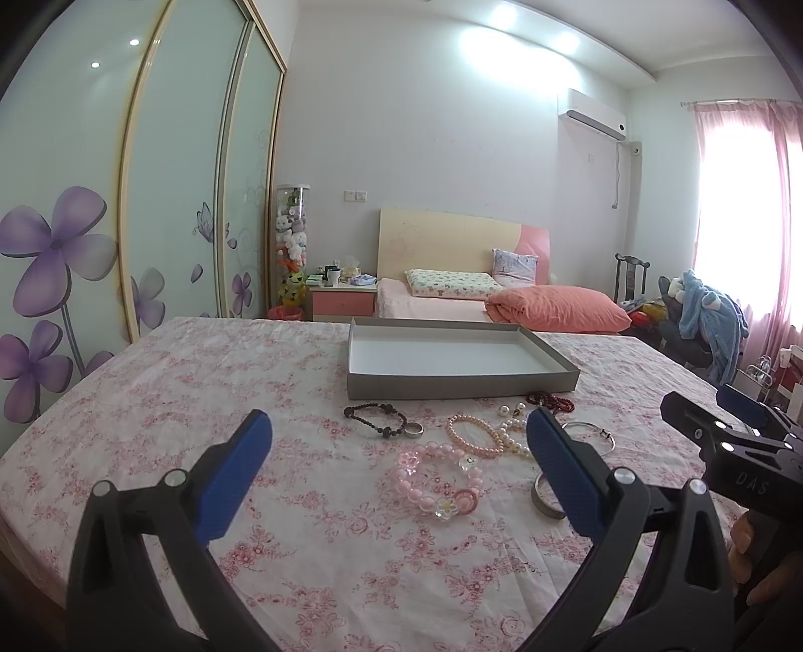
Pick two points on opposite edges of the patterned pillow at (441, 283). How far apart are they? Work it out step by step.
Real span ≈ 66.5 cm
Endpoints: (408, 282), (502, 287)
Span in pixels = sqrt((502 - 408)^2 + (287 - 282)^2) = 94 px
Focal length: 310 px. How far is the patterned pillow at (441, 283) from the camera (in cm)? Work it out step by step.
Distance = focal length * real span / span in pixels = 310 * 66.5 / 94 = 219.3 cm
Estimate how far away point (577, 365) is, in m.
0.488
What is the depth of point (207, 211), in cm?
124.1
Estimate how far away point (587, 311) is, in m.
1.328
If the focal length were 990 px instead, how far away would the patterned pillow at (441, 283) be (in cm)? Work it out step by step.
Distance = focal length * real span / span in pixels = 990 * 66.5 / 94 = 700.4 cm
